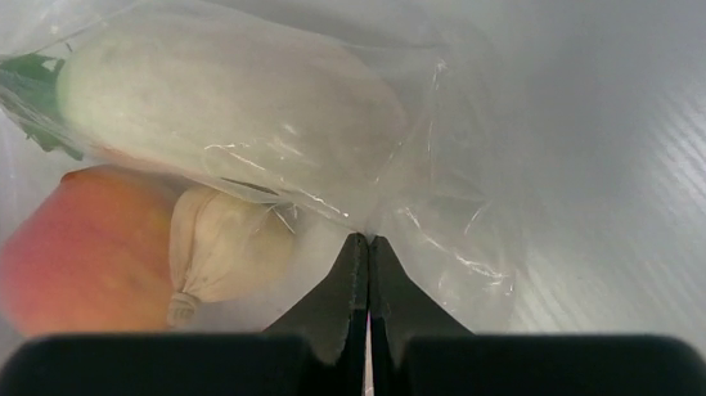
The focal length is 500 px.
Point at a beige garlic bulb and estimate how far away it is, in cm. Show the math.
Location: (230, 244)
Opposite edges: (170, 256), (288, 258)
Size in the image = sqrt((288 - 170)^2 + (258 - 256)^2) = 118 px
True size ≈ 4.6 cm
Distance = focal length * true size / size in the image = 500 * 4.6 / 118 = 19.5 cm
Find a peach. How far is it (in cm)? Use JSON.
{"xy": [84, 266], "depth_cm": 18.3}
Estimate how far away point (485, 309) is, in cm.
17.7
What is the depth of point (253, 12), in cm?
18.9
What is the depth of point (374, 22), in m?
0.169
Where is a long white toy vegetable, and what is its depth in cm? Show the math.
Location: (250, 100)
Opposite edges: (214, 177), (253, 18)
Size in the image = sqrt((253 - 214)^2 + (177 - 18)^2) = 164 px
True size ≈ 6.1 cm
Distance = focal length * true size / size in the image = 500 * 6.1 / 164 = 18.6 cm
